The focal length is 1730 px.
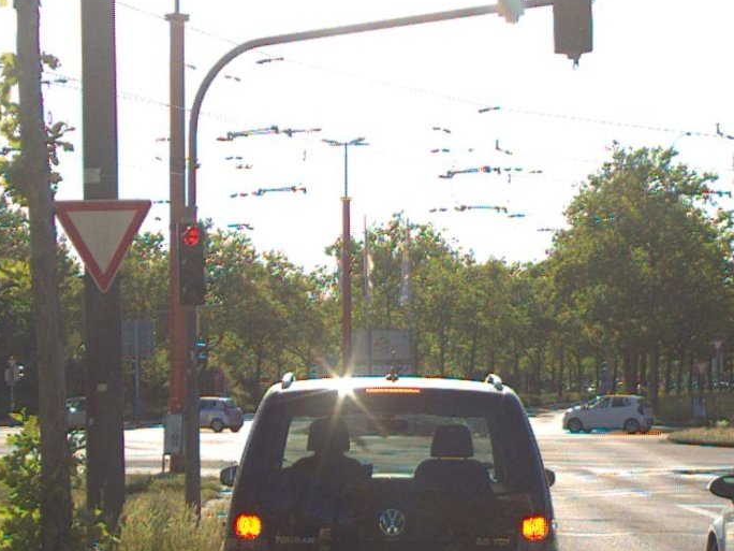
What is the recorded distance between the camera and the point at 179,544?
1399cm

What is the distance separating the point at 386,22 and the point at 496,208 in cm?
1899

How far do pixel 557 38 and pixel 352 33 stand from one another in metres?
2.19

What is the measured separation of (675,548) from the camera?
18.4m

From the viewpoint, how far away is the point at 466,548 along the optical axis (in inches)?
314

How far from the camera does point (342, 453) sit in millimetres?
8093

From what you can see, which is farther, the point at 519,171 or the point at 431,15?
the point at 519,171

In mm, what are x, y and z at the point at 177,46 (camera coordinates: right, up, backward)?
(-4372, 4994, -40498)

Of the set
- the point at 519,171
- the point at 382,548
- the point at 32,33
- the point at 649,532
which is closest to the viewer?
the point at 382,548

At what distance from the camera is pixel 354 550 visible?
799 cm

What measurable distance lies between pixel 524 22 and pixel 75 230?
5.26 meters

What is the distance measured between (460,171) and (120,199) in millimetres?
16336

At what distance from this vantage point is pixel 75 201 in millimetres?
14877

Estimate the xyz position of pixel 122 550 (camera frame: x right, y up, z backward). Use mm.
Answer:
(-1936, -2076, -13668)

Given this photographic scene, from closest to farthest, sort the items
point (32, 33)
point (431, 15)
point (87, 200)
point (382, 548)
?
point (382, 548)
point (32, 33)
point (87, 200)
point (431, 15)

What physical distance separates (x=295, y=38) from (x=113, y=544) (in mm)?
6689

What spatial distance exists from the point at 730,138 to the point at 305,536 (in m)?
27.9

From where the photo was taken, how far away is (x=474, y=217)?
39093 millimetres

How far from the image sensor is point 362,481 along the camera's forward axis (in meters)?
9.68

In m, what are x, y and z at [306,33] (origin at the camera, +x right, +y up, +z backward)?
(-0.61, 2.34, -17.88)

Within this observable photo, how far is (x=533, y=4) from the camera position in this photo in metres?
17.4

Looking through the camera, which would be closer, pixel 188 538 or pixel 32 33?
pixel 32 33

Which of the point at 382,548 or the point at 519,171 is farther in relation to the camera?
the point at 519,171
